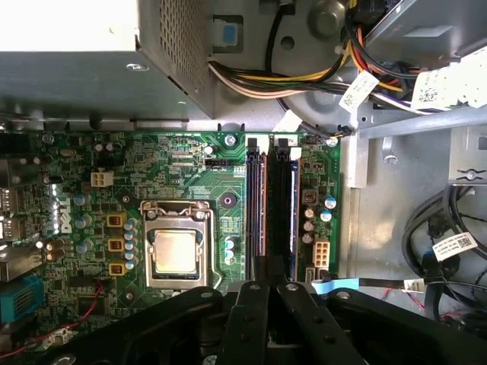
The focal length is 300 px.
### So how far away from us is the CPU socket in this picture, in cm? Just the number.
21.8

### Quick check: width of the CPU socket, in cm? Just the number.
4.9

